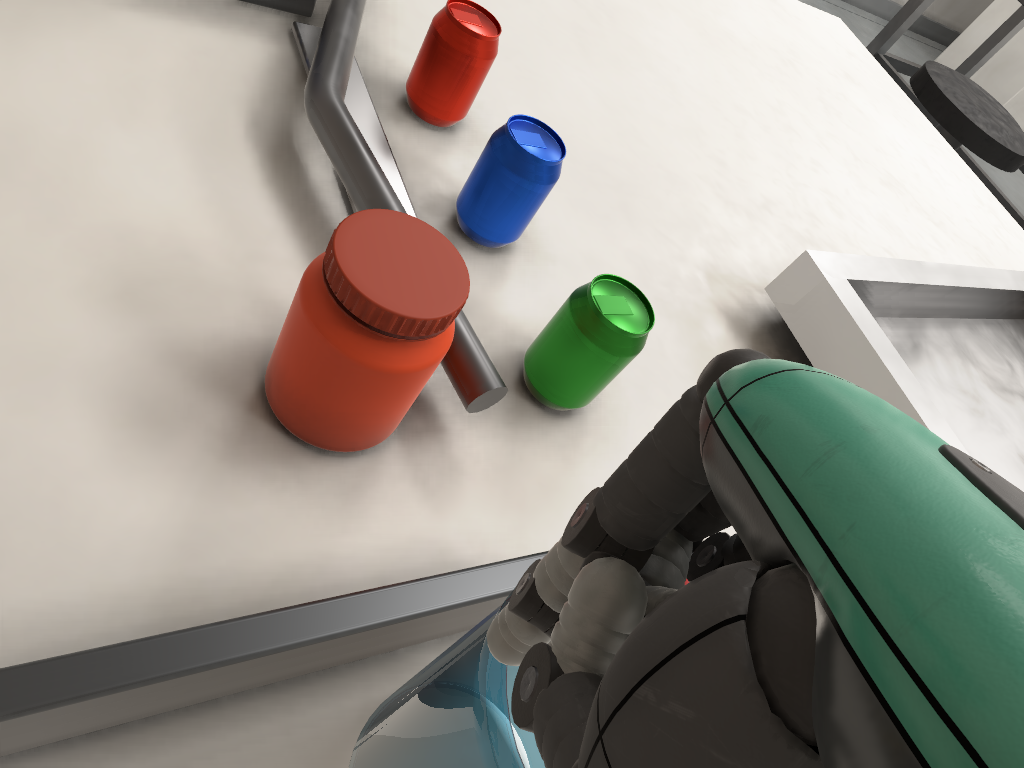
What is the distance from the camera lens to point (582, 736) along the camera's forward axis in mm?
125

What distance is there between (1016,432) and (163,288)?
0.752 metres

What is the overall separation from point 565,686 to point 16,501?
0.269 m

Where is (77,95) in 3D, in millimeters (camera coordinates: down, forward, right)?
(-172, 440, -259)

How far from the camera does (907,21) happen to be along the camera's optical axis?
3243 mm

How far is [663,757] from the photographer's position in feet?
0.314

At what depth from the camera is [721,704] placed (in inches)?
3.56

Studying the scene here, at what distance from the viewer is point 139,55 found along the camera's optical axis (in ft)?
1.585

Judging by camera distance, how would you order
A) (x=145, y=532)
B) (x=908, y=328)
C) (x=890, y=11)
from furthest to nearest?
(x=890, y=11)
(x=908, y=328)
(x=145, y=532)

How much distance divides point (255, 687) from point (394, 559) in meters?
0.087

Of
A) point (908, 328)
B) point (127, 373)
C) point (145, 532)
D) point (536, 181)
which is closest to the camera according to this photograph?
point (145, 532)

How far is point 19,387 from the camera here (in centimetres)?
32.9

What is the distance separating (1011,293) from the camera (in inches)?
31.37

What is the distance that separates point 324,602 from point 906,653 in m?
0.242

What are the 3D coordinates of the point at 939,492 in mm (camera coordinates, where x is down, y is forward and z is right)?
(13, 90, 52)

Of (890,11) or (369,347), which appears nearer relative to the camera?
(369,347)

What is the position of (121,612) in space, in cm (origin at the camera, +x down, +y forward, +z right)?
(9.2, 29.7, -15.7)

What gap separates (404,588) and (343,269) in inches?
5.25

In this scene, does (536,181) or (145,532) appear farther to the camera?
(536,181)

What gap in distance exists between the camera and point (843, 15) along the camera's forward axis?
16.504 feet

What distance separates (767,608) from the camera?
0.092 meters

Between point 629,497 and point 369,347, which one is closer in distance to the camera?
point 629,497

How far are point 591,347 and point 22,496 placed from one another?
0.283m
